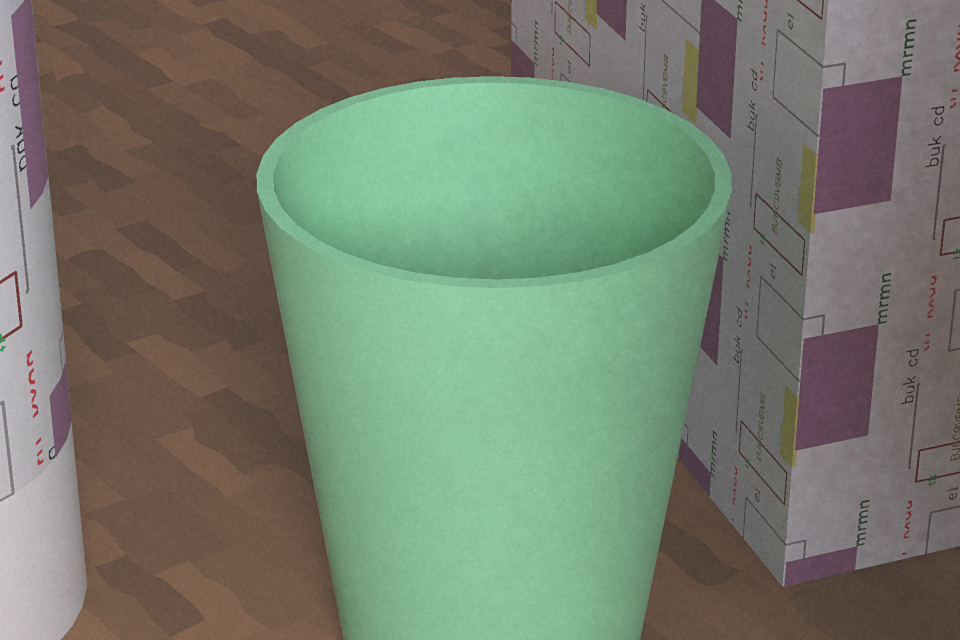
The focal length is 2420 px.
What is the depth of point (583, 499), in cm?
43.2
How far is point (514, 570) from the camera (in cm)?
43.8
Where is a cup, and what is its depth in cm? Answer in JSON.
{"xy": [493, 388], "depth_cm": 41.2}
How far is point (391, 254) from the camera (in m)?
0.478
